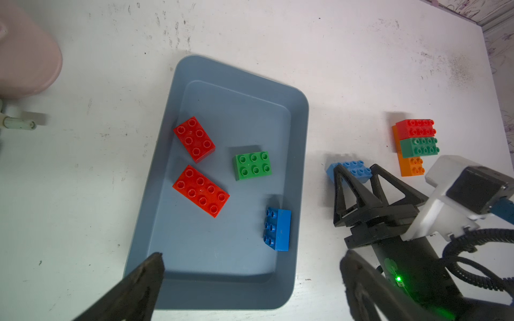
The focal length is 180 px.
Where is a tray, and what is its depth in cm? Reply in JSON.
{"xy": [301, 138], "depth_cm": 27.1}
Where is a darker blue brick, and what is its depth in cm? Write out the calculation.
Pixel: (278, 233)
Opposite edges: (265, 228), (290, 231)
Apparent size = √((290 - 265)² + (231 - 228)²) = 25 px
Real size ≈ 3.3 cm
Depth = focal length · real size / apparent size = 180 · 3.3 / 25 = 23.8 cm
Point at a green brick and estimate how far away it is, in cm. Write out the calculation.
Pixel: (252, 165)
Opposite edges: (235, 168), (270, 162)
Apparent size = √((270 - 235)² + (168 - 162)²) = 36 px
Real size ≈ 5.0 cm
Depth = focal length · real size / apparent size = 180 · 5.0 / 36 = 25.0 cm
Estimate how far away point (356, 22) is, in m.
0.38
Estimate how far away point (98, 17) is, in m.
0.24
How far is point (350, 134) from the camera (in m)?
0.33
